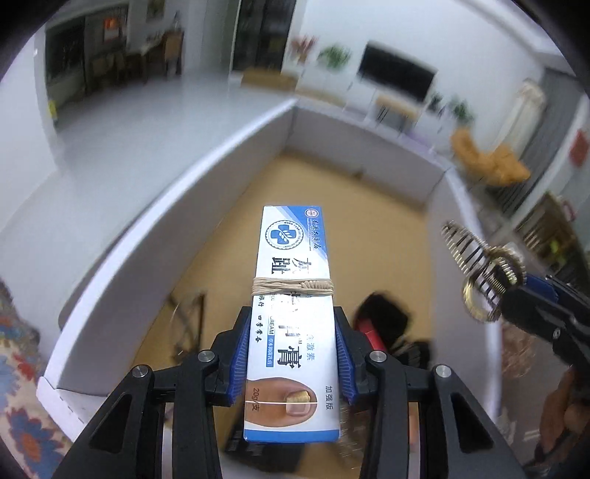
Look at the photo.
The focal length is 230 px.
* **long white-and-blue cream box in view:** yes
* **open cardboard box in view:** yes
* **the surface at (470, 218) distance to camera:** 9.9 in
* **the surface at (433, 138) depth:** 83.9 in
